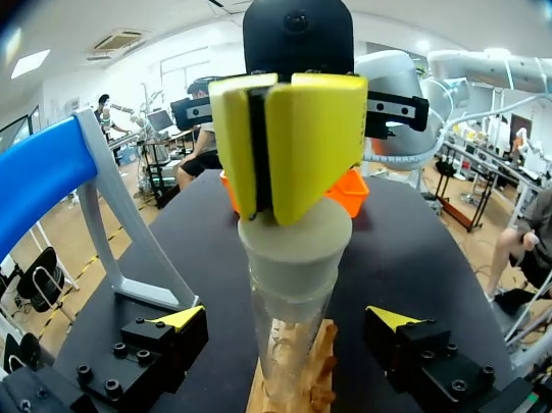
> Find the depth of the spot at (345,276). (in mm) Roughly is fine.
306 millimeters.
> Camera-to-spot at (221,265) range? (in mm) Roughly is fine.
336 millimeters.
> Compared with the spot at (363,218), is the spot at (461,214) closer to the camera?
No.
> Is distance camera to the spot at (197,393) smaller than 90 millimeters?
No.
> In terms of distance from the camera, by what margin does the spot at (465,224) exceed the spot at (135,346)? (in mm) Roughly is fine.
1554 millimeters.
> I want to know how far the spot at (461,214) is from the spot at (197,393). (in mm) Roughly is fine.
2556 millimeters.
